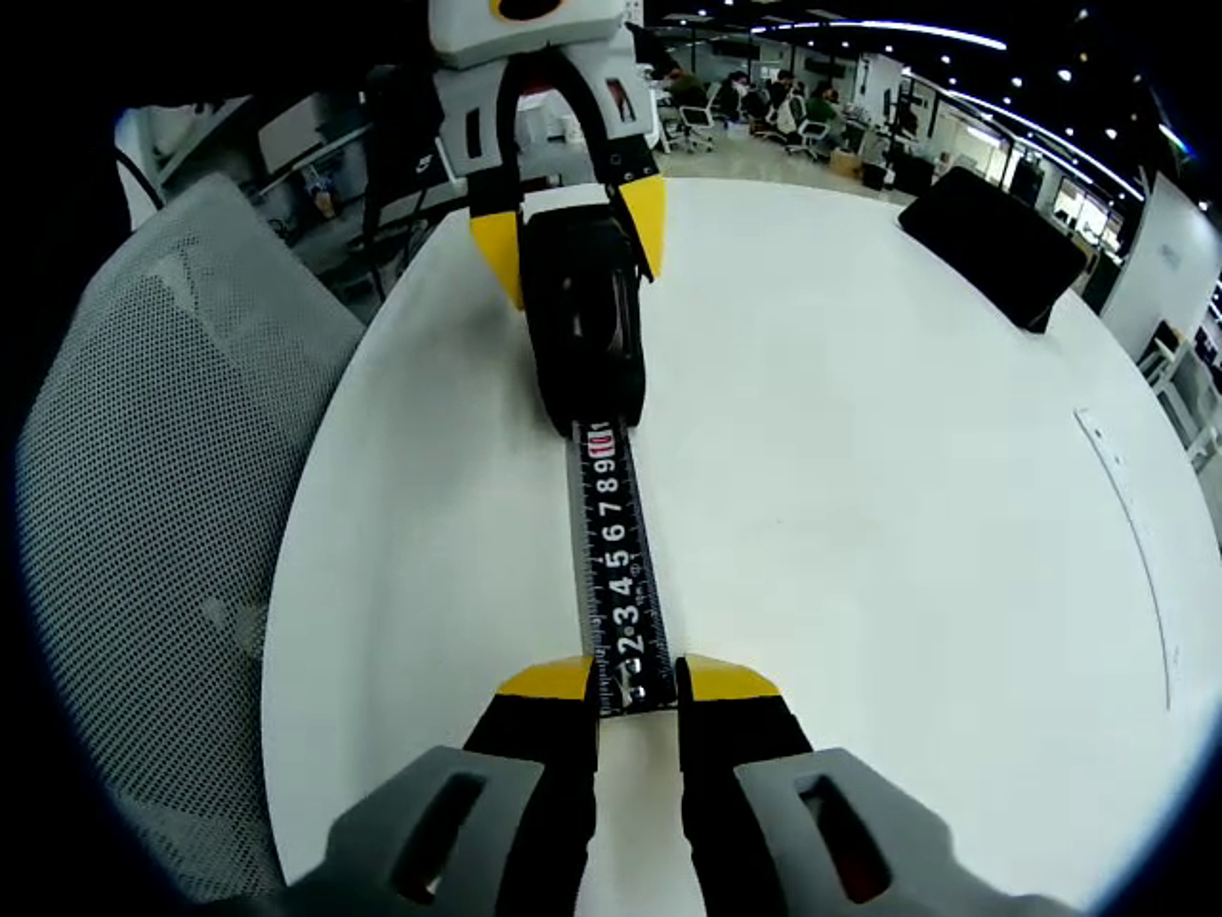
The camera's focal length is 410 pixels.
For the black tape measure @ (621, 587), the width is 2.2 centimetres.
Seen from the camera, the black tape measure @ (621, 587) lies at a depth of 12.7 centimetres.
